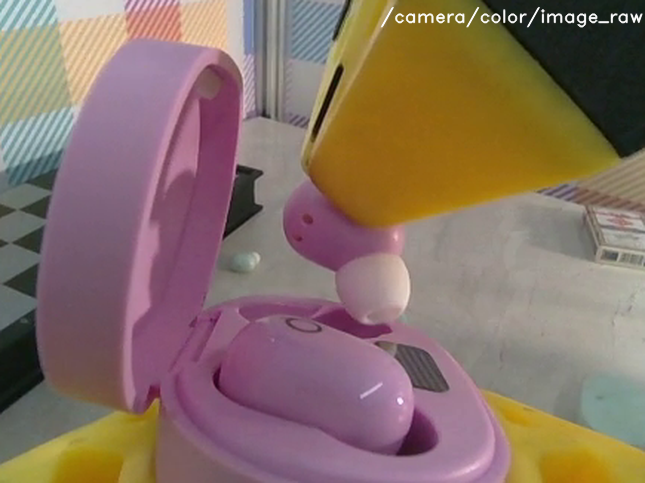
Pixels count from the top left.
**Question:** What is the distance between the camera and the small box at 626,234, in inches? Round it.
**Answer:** roughly 22 in

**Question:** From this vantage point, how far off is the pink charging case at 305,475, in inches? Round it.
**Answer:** roughly 2 in

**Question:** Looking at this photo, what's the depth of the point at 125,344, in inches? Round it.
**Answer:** roughly 2 in

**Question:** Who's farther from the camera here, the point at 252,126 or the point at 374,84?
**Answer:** the point at 252,126

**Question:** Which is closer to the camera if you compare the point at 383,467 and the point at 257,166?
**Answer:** the point at 383,467

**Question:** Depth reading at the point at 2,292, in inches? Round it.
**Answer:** roughly 16 in

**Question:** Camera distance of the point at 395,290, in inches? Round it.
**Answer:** roughly 4 in

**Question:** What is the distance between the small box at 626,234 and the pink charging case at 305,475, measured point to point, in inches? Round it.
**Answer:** roughly 23 in

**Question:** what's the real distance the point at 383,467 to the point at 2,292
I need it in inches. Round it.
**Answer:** roughly 16 in

